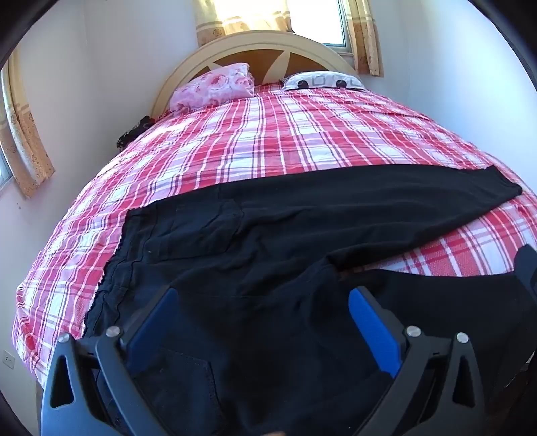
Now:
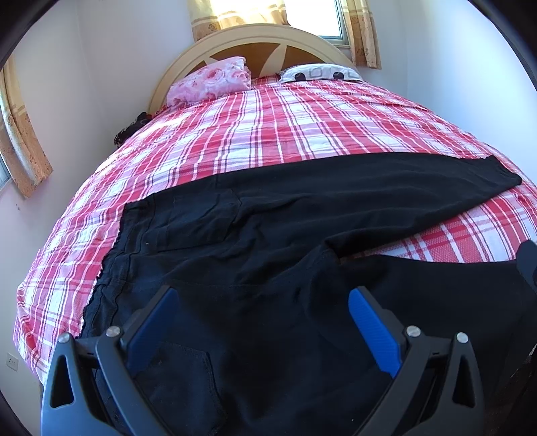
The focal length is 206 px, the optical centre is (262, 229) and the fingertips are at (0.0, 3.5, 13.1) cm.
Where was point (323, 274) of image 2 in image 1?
[323, 287]
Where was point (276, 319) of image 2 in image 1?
[276, 329]
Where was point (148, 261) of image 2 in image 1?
[150, 270]
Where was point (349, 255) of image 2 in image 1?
[349, 269]
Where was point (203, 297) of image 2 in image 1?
[205, 307]
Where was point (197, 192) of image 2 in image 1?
[200, 202]
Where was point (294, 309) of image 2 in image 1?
[294, 320]
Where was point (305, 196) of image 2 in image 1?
[307, 208]
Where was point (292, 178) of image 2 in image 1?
[295, 189]
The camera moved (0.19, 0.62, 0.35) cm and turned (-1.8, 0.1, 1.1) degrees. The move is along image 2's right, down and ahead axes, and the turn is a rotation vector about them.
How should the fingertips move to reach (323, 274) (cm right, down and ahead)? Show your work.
Match in image 1: (323, 287)
Lens distortion: small
Corrected for the turn = (323, 287) rotated by (1.8, -0.1, -1.1) degrees = (323, 279)
Parallax in y = 279 - 274 = 5 px, too small to triangulate
Estimated depth ≈ 14.8 cm
Right of the camera ≈ 4.6 cm
Down from the camera ≈ 3.4 cm
From the fingertips = (right, down, depth) - fingertips = (4.6, 3.4, 14.8) - (0.0, 3.5, 13.1) = (4.6, -0.1, 1.7) cm
Between the fingers? no
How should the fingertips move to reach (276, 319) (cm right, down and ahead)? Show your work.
Match in image 1: (276, 329)
Lens distortion: small
Corrected for the turn = (276, 329) rotated by (1.8, -0.1, -1.1) degrees = (277, 321)
Parallax in y = 321 - 319 = 2 px, too small to triangulate
Estimated depth ≈ 14.8 cm
Right of the camera ≈ 1.1 cm
Down from the camera ≈ 6.9 cm
From the fingertips = (right, down, depth) - fingertips = (1.1, 6.9, 14.8) - (0.0, 3.5, 13.1) = (1.1, 3.4, 1.7) cm
Between the fingers? no
